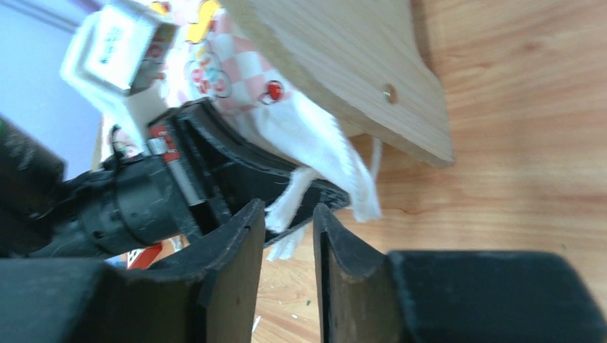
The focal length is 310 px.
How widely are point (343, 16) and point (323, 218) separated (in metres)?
0.11

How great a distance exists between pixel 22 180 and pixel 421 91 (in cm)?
24.4

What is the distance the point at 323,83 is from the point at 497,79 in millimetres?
173

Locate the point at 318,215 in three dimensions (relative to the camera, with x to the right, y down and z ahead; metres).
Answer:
(0.007, 0.018, 0.124)

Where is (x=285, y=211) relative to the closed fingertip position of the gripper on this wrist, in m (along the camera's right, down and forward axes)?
(-0.003, 0.008, 0.045)

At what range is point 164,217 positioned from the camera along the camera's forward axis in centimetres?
18.2

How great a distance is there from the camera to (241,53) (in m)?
0.20

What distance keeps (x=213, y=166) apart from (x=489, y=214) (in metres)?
0.19

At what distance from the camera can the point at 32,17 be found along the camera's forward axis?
0.72 m

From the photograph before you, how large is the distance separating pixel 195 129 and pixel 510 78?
225mm

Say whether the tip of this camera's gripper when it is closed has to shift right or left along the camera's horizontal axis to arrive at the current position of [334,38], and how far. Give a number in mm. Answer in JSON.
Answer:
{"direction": "right", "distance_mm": 22}

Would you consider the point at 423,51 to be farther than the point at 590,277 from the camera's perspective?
Yes

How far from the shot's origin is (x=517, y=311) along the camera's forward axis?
30 mm

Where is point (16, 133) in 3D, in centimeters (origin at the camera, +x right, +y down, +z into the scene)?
(-14.4, -1.8, 15.4)

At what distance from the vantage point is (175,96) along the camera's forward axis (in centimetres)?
25.7

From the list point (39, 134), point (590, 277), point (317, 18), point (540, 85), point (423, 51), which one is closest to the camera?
point (317, 18)

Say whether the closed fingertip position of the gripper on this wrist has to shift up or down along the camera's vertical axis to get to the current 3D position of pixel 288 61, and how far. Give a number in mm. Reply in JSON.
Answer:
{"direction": "up", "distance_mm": 62}

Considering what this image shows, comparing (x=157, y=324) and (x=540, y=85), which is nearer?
(x=157, y=324)

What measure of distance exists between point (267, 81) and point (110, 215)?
0.12m

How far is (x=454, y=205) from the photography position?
0.23m

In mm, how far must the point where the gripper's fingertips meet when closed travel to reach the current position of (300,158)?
53

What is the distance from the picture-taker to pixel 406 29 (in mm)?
225

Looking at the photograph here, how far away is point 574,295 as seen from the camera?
0.03 m

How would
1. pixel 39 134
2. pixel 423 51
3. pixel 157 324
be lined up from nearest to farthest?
1. pixel 157 324
2. pixel 423 51
3. pixel 39 134

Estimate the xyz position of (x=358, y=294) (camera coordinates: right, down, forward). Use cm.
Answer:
(0.9, 2.0, 5.0)

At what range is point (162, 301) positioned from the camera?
4.9 cm

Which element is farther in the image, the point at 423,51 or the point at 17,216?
the point at 423,51
